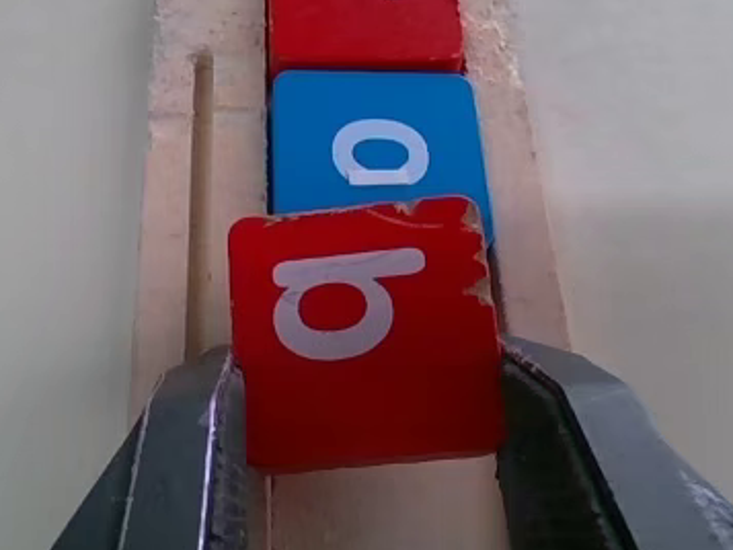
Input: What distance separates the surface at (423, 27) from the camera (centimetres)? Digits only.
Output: 13.3
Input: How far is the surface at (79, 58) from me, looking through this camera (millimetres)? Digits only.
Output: 135
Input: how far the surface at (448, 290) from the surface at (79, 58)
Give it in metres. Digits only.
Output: 0.080
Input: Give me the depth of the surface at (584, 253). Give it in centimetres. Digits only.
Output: 13.2
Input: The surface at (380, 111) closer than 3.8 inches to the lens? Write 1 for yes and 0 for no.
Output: 0
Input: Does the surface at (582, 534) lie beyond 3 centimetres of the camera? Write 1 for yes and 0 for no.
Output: 1
